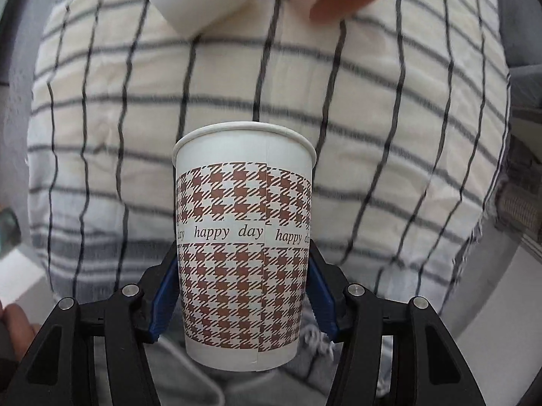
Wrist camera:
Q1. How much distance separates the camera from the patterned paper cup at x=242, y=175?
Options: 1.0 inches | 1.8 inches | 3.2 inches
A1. 3.2 inches

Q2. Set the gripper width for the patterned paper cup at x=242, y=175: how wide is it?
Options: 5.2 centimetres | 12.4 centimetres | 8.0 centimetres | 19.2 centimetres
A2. 5.2 centimetres

